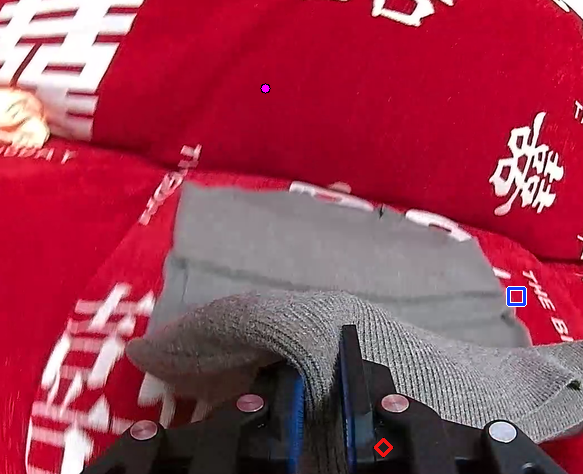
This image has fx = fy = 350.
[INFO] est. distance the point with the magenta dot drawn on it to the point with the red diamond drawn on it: 0.487 m
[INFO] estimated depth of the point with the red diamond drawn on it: 0.068 m
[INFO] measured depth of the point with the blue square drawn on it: 0.430 m
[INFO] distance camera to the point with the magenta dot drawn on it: 0.472 m
